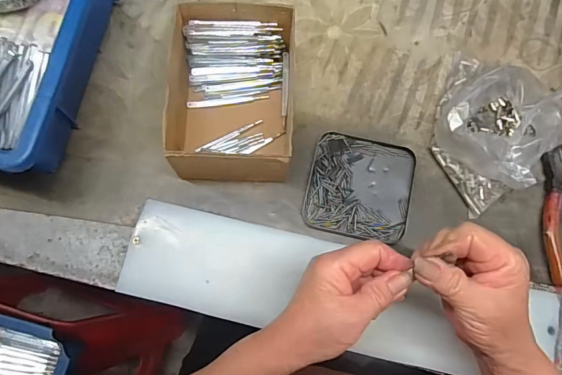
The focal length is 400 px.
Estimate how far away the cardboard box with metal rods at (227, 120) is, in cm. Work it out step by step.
Edges: (228, 2), (228, 182)
True size ≈ 17.4 cm
Size in pixels = 182 − 2 = 180 px
Depth = focal length × true size / size in pixels = 400 × 17.4 / 180 = 38.7 cm
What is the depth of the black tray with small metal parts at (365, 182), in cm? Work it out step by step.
Edges: (307, 178), (410, 201)
True size ≈ 10.6 cm
Size in pixels = √((410 − 307)² + (201 − 178)²) = 106 px
Depth = focal length × true size / size in pixels = 400 × 10.6 / 106 = 40.0 cm
